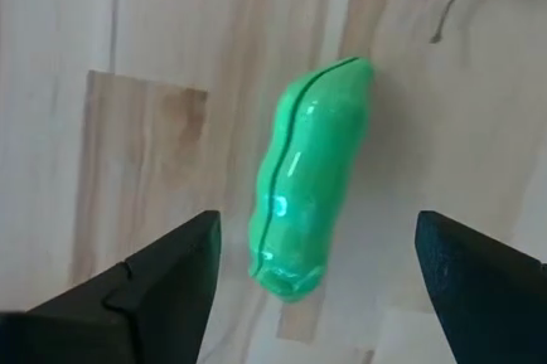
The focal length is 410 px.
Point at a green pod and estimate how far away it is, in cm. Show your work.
Pixel: (311, 177)
Endpoints: (271, 292), (337, 63)
Apparent span = √((337 − 271)² + (292 − 63)²) = 238 px
Real span ≈ 8.5 cm
Distance from the camera = focal length × real span ÷ apparent span = 410 × 8.5 ÷ 238 = 14.6 cm
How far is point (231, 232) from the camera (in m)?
0.16
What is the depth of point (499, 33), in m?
0.15
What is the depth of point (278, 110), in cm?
13.6
